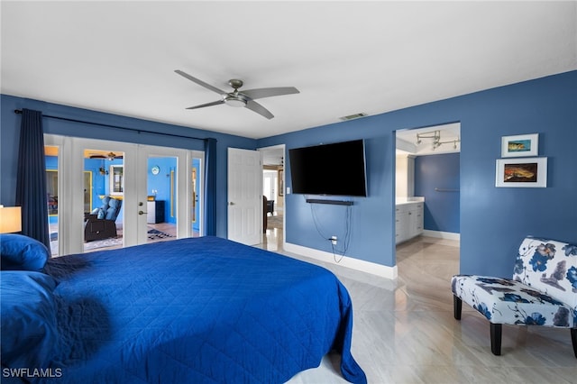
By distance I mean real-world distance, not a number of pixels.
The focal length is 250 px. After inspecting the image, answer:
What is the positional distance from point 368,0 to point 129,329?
2112 millimetres

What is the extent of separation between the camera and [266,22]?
1.67 metres

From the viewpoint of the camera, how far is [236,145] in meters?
5.31

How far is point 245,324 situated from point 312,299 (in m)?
0.52

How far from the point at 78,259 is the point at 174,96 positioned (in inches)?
77.5

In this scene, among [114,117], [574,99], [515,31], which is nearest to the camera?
[515,31]

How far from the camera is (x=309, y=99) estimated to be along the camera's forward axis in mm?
3109

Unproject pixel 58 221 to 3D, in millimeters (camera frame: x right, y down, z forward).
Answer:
(-3124, 397, 3422)

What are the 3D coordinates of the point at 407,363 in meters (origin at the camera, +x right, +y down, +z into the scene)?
(0.88, 1.27, 1.87)

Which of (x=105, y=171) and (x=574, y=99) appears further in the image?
(x=105, y=171)

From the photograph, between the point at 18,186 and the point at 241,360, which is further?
the point at 18,186

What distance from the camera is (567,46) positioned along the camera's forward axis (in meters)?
1.94

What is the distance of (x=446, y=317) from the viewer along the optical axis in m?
2.51

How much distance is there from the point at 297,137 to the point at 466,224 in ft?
10.2

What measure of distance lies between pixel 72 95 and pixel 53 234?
205 cm

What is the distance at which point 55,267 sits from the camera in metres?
1.88

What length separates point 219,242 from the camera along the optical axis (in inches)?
108

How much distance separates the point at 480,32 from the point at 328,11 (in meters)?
1.12

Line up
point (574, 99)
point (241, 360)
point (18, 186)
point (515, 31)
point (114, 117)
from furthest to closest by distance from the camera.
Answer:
point (114, 117) > point (18, 186) > point (574, 99) > point (515, 31) > point (241, 360)

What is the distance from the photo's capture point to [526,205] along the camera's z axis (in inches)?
100

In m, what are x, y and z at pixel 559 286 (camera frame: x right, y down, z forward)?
(2.18, 0.76, 2.03)

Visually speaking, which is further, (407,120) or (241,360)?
(407,120)

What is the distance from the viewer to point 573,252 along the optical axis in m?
2.04
